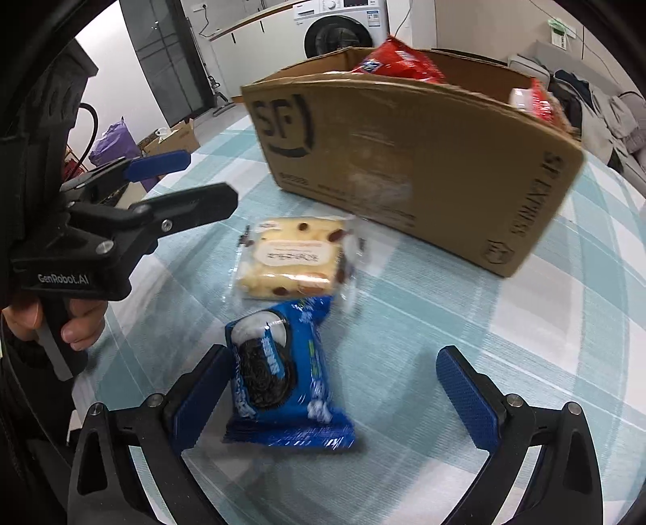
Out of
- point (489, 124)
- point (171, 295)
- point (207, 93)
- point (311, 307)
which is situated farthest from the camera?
point (207, 93)

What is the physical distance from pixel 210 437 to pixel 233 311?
0.262 ft

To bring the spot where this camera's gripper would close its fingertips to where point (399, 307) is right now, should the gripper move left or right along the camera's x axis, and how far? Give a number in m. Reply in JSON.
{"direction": "right", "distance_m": 0.034}

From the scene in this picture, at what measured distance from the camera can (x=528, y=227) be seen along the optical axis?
91mm

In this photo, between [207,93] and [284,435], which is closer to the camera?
[284,435]

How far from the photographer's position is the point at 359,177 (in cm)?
13.9

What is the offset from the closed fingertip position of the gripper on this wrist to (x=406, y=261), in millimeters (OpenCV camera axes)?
(42, -47, 17)

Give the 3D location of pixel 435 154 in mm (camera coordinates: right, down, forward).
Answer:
(45, -57, 95)

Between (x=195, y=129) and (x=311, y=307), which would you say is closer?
(x=311, y=307)

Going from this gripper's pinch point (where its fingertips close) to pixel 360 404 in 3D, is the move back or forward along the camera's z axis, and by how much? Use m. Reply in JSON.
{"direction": "back", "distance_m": 0.021}

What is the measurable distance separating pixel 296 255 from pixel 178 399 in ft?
0.339

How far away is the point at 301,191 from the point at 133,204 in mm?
132

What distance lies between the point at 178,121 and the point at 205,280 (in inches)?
102.92

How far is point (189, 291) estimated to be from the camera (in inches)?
6.47

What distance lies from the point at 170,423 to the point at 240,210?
7.38 inches

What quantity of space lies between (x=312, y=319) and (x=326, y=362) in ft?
0.078

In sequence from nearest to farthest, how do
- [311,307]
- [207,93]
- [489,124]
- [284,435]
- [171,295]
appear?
[489,124], [284,435], [311,307], [171,295], [207,93]

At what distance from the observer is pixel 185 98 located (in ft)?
5.258

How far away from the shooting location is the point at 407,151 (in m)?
0.104

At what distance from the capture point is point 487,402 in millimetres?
62

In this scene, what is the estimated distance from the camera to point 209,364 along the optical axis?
0.087 m

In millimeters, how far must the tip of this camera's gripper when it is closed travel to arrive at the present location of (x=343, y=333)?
9

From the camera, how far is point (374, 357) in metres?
0.120

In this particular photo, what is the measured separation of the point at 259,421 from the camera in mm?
97

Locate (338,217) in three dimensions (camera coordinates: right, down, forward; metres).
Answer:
(0.003, -0.045, 0.175)

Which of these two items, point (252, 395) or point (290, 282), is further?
point (290, 282)

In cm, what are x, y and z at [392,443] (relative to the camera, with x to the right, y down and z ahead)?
(2.7, 7.7, 9.6)
